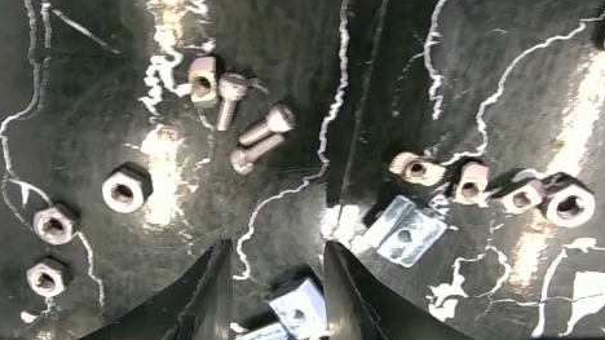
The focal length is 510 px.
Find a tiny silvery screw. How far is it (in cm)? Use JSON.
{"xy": [279, 120], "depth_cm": 15.1}
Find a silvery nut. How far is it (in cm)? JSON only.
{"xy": [47, 278], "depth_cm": 19.2}
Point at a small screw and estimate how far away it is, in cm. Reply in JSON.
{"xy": [242, 157], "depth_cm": 15.7}
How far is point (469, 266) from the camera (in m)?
0.17
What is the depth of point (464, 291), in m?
0.17
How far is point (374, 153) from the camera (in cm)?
15.7
